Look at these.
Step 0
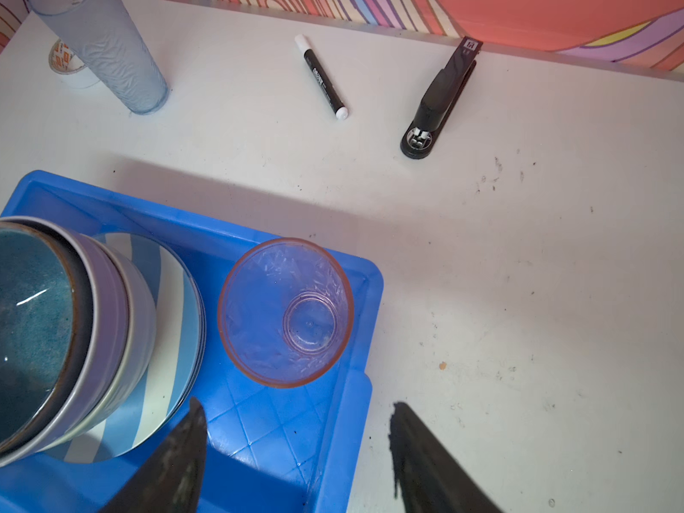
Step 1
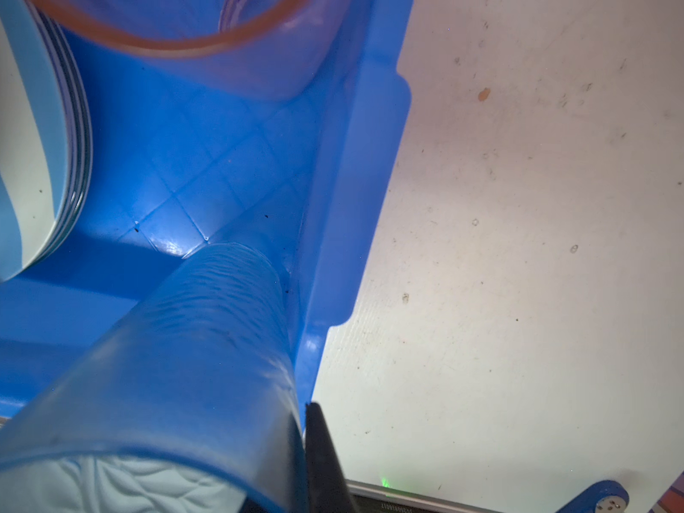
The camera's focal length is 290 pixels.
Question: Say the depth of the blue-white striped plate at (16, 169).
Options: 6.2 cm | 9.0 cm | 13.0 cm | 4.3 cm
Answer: 13.0 cm

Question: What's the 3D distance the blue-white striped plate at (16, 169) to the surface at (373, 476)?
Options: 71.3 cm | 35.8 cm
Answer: 35.8 cm

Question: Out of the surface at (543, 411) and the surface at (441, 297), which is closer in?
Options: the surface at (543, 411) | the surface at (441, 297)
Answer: the surface at (441, 297)

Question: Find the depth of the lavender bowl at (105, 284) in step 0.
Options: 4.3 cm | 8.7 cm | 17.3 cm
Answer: 17.3 cm

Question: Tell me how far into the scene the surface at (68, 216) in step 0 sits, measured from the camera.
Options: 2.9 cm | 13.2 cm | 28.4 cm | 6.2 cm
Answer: 28.4 cm

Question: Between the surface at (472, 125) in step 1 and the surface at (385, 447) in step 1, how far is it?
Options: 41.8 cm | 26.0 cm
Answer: 26.0 cm

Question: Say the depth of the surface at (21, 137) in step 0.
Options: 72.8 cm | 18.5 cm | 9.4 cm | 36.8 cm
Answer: 36.8 cm

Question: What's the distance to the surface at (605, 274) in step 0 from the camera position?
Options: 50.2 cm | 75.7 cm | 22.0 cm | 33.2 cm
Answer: 33.2 cm

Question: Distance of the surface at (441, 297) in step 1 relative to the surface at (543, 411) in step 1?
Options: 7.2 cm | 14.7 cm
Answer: 14.7 cm

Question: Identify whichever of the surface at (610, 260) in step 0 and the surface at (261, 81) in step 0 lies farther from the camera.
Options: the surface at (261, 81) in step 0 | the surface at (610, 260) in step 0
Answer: the surface at (261, 81) in step 0

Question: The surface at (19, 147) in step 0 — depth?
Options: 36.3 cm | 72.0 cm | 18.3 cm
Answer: 36.3 cm

